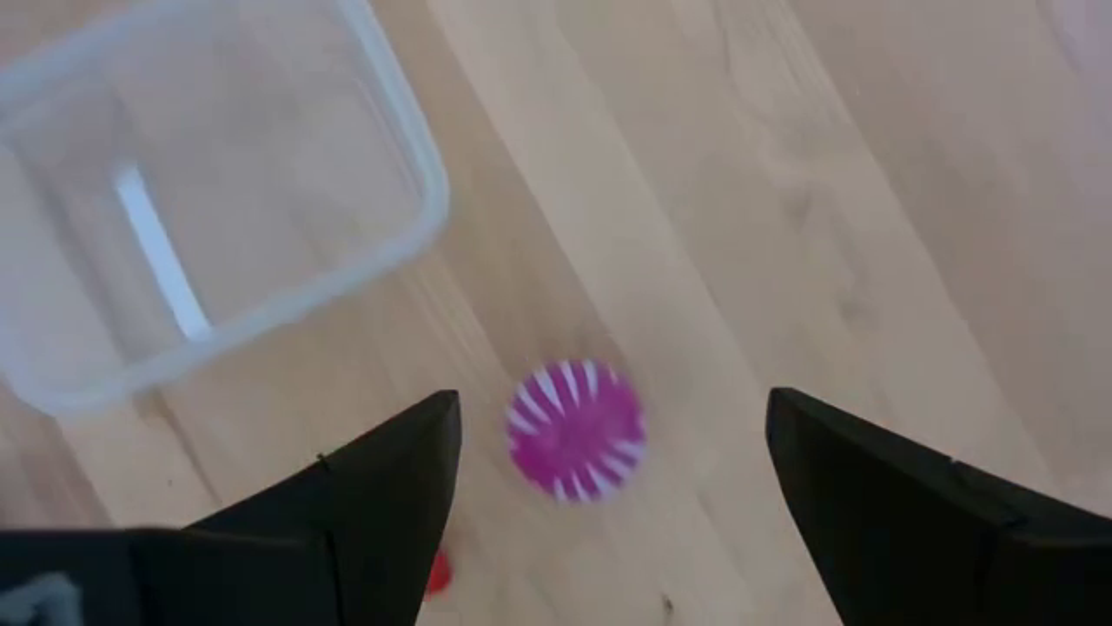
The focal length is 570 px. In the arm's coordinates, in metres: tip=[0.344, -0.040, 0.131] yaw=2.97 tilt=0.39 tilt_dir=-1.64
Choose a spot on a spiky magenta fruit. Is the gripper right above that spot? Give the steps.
Spiky magenta fruit: pixel (577, 430)
Spot straight below the gripper: (596, 373)
Gap right in the picture ≈ -0.007 m
Gap up in the picture ≈ -0.022 m
Picture right, in the arm's axes = (cos(yaw), sin(yaw)) = (cos(2.97), sin(2.97)) = (-0.985, 0.171)
Picture up, in the arm's axes = (-sin(yaw), cos(yaw)) = (-0.171, -0.985)
Move = gap right · picture right + gap up · picture up = -0.007 · (-0.985, 0.171) + (-0.022) · (-0.171, -0.985) = (0.011, 0.020) m
Goal = tip + move = (0.344, -0.040) + (0.011, 0.020) = (0.355, -0.020) m
Distance to move = √(0.011² + 0.020²) = 0.023 m
Lined up (within 0.02 m)? 0.023 ≥ 0.02, so no
